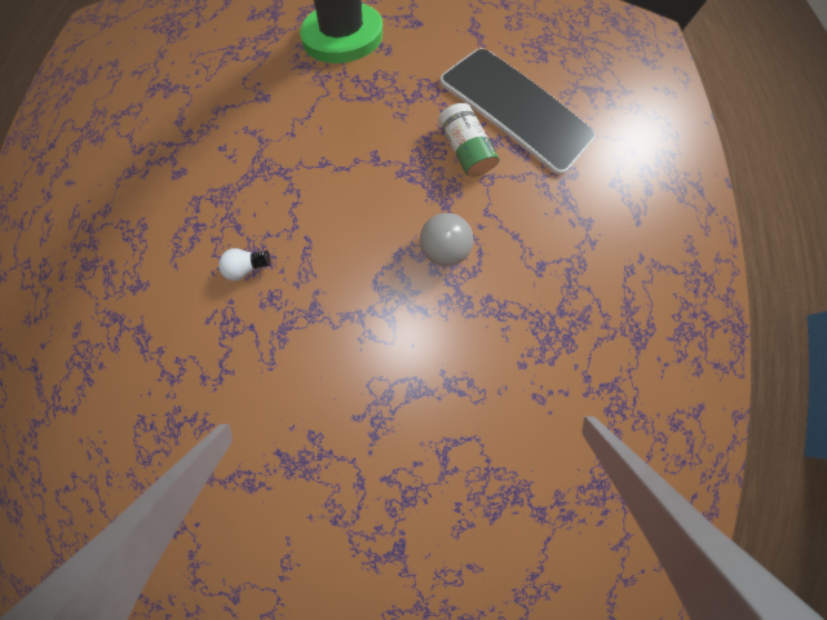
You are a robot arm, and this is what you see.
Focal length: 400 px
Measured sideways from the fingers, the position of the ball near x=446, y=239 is 2.7 cm to the right.
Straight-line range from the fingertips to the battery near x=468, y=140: 28.8 cm.
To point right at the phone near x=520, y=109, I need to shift 10.8 cm to the right and 16.4 cm up.
